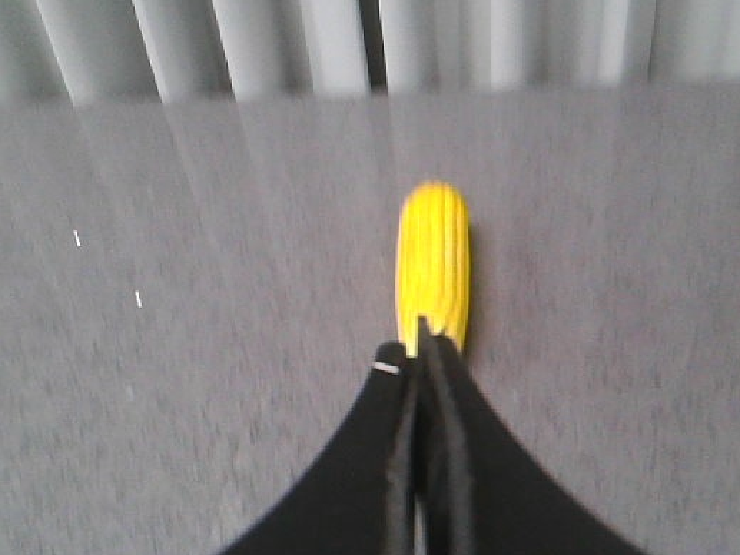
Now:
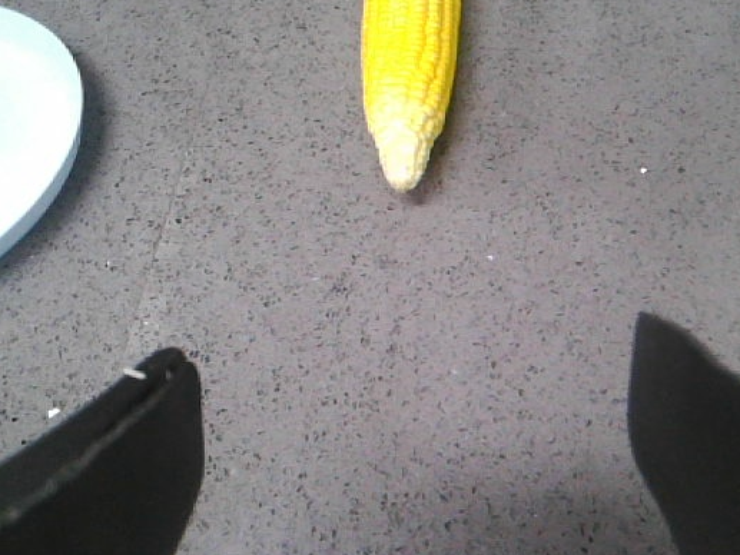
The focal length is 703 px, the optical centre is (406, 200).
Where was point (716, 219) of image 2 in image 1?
[689, 420]
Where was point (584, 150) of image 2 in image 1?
[577, 369]
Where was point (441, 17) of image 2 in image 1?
[455, 271]
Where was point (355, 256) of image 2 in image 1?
hidden
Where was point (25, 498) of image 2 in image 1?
on the gripper
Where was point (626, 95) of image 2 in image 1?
[606, 326]
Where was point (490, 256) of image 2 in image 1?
hidden
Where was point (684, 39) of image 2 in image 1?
[649, 283]
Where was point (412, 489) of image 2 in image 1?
out of view
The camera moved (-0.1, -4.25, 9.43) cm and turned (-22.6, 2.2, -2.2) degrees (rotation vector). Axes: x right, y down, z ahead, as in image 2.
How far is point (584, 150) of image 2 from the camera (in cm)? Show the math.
Match in image 1: (577, 369)
Lens distortion: small
With the camera's turn undone = (577, 369) rotated by (22.6, -2.2, 2.2) degrees = (545, 93)
Parallax in y = 93 - 150 = -57 px
Pixels from centre = 93 - 200 = -107 px
Depth = (focal length × move down - pixels from centre × move ahead) / parallax = (703 × (-4.25) - (-107) × 9.43) / (-57) = (-2987.75 - (-1009.01)) / (-57) = -1978.74 / (-57) = 34.7 cm
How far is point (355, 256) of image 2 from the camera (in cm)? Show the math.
Match in image 1: hidden, so can't triangulate
Estimated depth ≈ 31.1 cm
